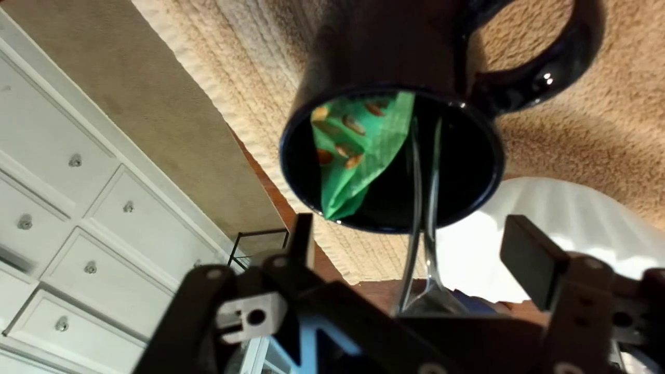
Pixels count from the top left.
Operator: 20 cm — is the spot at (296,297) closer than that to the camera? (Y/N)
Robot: Y
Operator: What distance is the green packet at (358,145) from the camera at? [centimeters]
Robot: 15 cm
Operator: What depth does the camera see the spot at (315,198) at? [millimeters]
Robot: 168 mm
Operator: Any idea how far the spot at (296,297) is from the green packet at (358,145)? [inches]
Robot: 3 in
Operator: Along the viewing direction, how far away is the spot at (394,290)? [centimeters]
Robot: 42 cm
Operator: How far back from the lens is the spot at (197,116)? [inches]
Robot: 54 in
